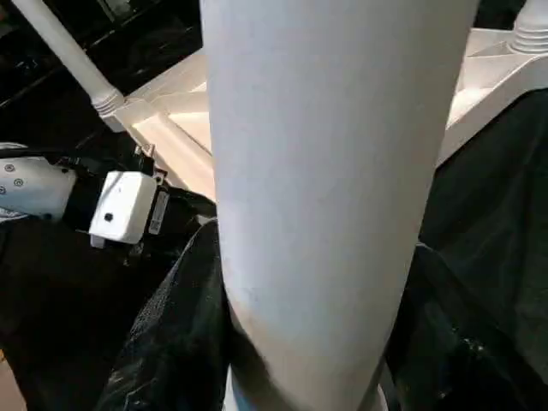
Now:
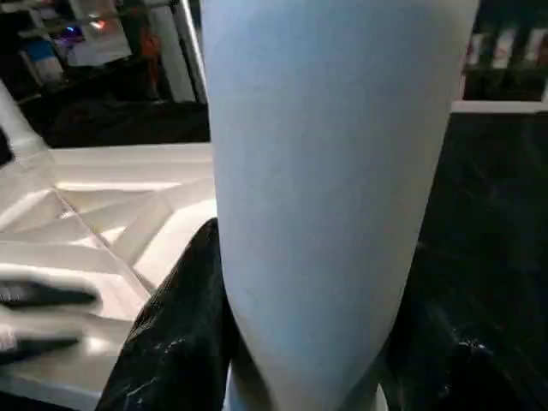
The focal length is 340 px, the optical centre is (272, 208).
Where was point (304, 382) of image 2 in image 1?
[345, 375]
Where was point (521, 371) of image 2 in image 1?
on the gripper
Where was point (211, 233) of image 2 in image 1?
on the gripper
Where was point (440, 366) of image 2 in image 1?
on the gripper
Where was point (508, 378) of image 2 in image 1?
on the gripper
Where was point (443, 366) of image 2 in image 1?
on the gripper
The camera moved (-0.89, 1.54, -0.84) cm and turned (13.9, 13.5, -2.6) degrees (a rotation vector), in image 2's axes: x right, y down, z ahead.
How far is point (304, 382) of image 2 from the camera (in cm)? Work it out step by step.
Match in image 1: (345, 375)
Lens distortion: small
Without the rotation = (345, 375) rotated by (-13.9, -13.5, 2.6) degrees = (258, 490)
Shift in y = 490 − 382 = 108 px
Pixels from centre = 490 − 208 = 282 px
Depth = (focal length × move down − pixels from centre × move ahead) ÷ shift = (340 × 1.54 − 282 × (-0.84)) ÷ 108 = (523.6 − (-236.88)) ÷ 108 = 760.48 ÷ 108 = 7.0 cm
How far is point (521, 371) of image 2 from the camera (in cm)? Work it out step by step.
Match in image 1: it moves with the camera, so can't triangulate
Depth ≈ 5.2 cm
